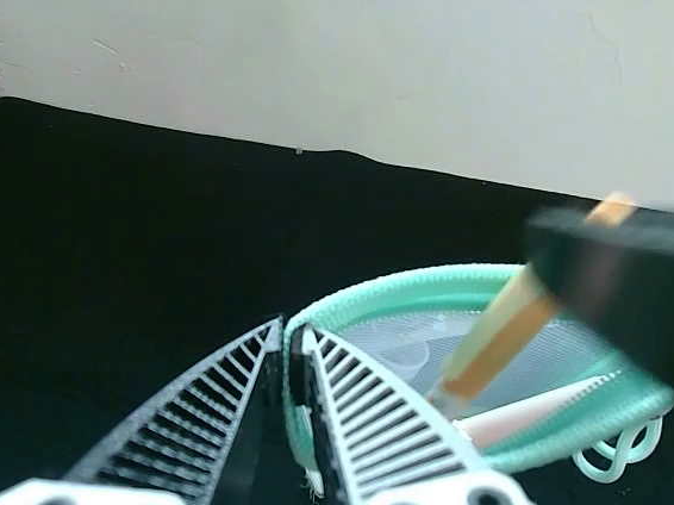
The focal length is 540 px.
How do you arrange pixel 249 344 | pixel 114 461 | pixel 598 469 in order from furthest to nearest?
pixel 598 469 > pixel 249 344 > pixel 114 461

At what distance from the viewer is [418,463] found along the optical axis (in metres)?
0.09

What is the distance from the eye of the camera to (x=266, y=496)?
26.0cm

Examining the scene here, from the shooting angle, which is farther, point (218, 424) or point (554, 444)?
point (554, 444)

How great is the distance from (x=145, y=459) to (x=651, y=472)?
0.887 feet

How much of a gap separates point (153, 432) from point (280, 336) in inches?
1.91

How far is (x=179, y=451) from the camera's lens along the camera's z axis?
0.303 ft

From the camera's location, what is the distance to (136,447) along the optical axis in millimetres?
92

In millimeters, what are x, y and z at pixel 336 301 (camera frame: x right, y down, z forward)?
(0, 15, 162)

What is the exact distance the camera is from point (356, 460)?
91mm

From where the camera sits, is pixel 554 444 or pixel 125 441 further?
pixel 554 444

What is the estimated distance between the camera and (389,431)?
97mm

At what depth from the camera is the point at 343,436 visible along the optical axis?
0.317ft

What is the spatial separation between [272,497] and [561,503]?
0.14 meters

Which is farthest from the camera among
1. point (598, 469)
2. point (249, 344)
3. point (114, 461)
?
point (598, 469)

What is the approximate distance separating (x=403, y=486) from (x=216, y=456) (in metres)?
0.03

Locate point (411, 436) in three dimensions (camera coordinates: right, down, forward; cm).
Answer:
(1.3, 3.3, 9.5)

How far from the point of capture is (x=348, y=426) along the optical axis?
0.325 ft

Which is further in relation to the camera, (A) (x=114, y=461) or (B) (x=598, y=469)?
(B) (x=598, y=469)

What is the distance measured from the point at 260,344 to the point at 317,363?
0.02 metres

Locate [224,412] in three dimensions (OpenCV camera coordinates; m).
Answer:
(-0.022, 0.031, 0.102)

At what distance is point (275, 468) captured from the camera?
26.9 cm
